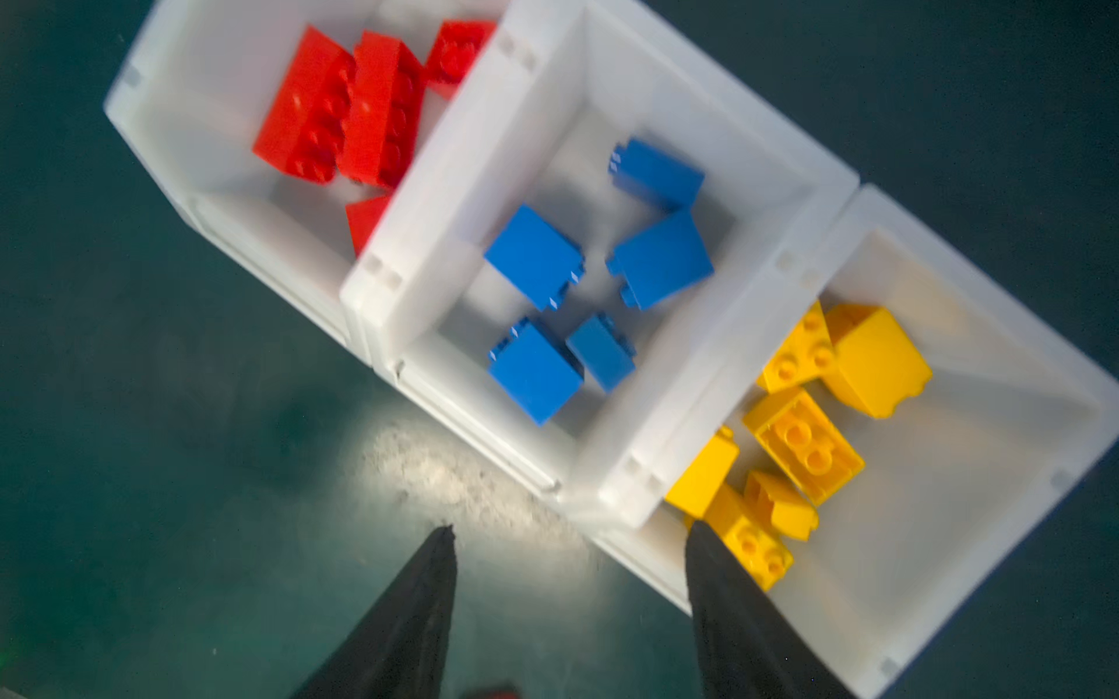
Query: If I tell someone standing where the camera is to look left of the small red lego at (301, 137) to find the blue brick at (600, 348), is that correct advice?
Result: no
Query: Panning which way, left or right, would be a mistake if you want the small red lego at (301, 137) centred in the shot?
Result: right
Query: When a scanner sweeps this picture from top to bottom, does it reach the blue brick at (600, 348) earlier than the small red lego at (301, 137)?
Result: no
